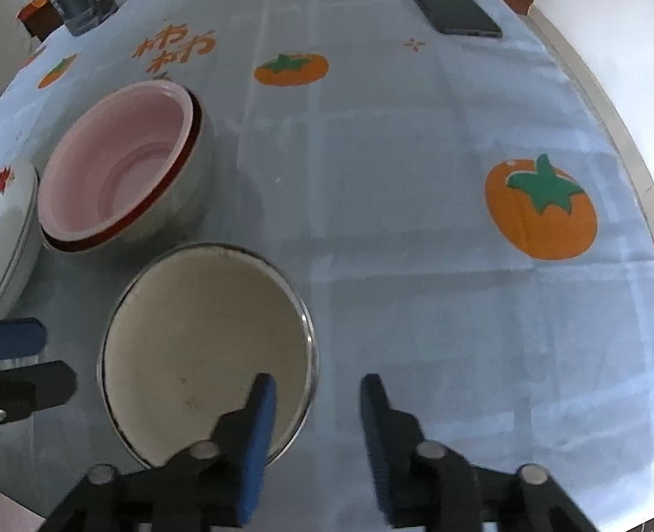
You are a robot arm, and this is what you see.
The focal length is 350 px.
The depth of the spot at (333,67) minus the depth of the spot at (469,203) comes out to 6.5 centimeters.
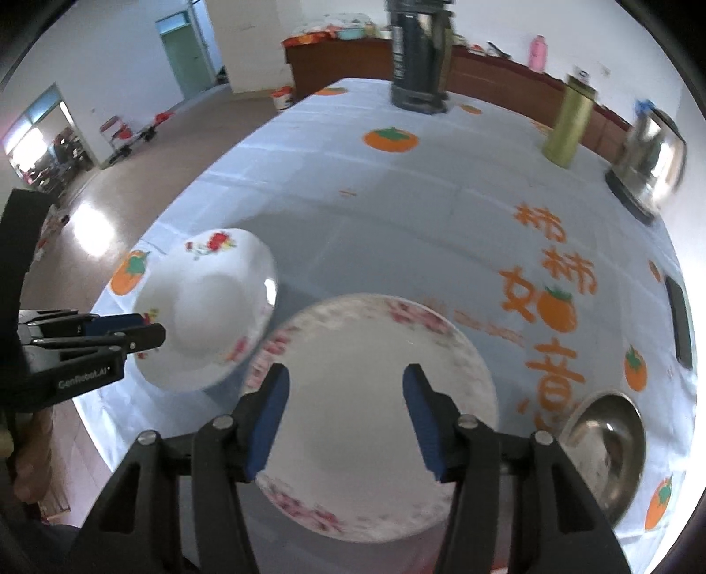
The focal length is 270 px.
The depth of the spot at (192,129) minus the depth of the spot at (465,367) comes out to 241.9 centimeters.
